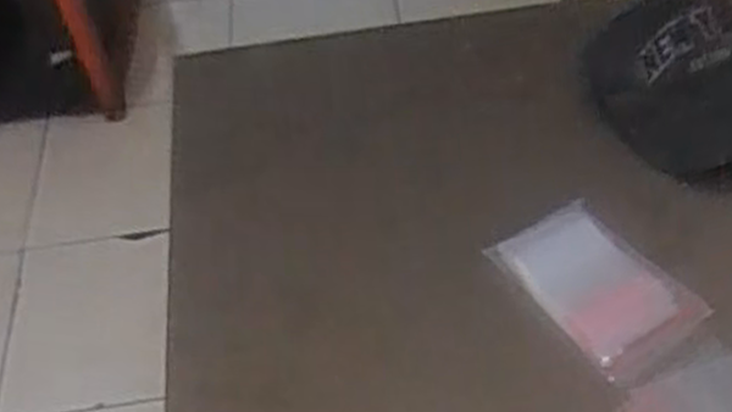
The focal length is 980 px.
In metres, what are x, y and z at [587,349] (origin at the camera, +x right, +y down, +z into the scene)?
(0.157, 0.101, 0.678)

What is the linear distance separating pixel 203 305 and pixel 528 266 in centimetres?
26.1

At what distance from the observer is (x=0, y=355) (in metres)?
1.867

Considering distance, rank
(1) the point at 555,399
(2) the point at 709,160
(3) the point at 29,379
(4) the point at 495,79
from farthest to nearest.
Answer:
(3) the point at 29,379 → (4) the point at 495,79 → (2) the point at 709,160 → (1) the point at 555,399

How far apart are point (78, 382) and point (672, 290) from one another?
4.376 feet

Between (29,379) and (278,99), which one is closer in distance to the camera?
(278,99)

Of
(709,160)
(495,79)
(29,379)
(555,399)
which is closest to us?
(555,399)

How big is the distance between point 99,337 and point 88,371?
0.072m

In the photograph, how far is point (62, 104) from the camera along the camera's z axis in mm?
2404

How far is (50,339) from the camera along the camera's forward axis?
1858mm

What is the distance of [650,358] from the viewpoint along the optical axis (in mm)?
672

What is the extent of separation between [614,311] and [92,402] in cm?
128.4

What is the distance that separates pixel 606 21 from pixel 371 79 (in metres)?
0.228

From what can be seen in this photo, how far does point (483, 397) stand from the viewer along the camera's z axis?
0.683 meters

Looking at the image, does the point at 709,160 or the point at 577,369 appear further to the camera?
the point at 709,160

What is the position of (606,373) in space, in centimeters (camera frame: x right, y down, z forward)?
(16.9, 11.7, 66.9)

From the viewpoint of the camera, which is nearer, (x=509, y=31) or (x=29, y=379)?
(x=509, y=31)

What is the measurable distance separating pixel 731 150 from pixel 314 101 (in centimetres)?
39.3

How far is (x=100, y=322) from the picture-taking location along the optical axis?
1.865 m

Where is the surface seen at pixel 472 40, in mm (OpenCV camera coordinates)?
(103, -157, 940)

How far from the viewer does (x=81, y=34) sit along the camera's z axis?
7.782 ft

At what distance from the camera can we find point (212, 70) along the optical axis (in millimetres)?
968

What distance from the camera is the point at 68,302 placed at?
1915 mm
